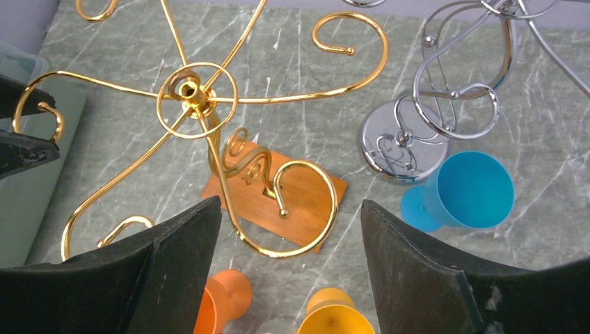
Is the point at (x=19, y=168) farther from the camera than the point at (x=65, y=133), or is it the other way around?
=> point at (x=65, y=133)
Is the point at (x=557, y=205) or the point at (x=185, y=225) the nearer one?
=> point at (x=185, y=225)
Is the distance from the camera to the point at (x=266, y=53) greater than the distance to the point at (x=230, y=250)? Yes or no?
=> Yes.
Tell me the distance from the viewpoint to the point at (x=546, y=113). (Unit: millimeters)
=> 503
